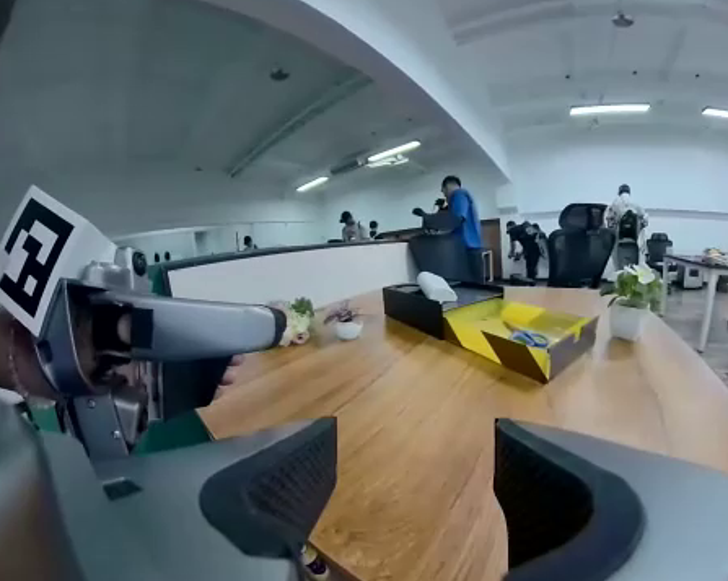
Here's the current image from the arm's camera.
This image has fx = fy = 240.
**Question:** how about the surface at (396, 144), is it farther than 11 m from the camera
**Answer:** No

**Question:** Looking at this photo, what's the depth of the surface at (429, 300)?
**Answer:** 0.48 m

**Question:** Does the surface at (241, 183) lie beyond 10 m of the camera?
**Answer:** No

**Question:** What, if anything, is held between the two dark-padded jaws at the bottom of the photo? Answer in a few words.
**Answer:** Nothing, they're empty

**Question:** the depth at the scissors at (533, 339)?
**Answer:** 0.36 m

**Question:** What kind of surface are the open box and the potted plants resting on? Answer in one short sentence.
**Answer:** They are resting on a wooden tabletop.

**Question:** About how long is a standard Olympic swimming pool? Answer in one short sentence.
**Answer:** A standard Olympic swimming pool is 50 metres long.

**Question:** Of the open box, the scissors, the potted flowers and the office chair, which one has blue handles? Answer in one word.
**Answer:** Scissors

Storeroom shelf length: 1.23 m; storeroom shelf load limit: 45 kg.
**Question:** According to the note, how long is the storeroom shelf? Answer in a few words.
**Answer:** 1.23 m

